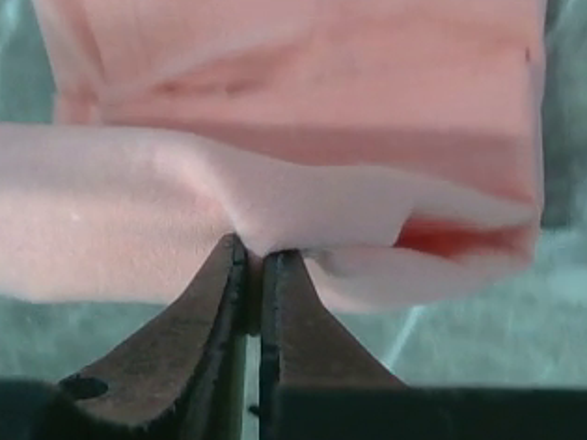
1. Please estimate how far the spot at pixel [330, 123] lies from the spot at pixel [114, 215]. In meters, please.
0.123
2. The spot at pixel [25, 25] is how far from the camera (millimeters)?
372
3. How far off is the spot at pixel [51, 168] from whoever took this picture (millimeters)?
186
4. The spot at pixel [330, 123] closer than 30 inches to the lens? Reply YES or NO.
YES
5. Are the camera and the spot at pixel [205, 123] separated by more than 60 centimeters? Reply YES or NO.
NO
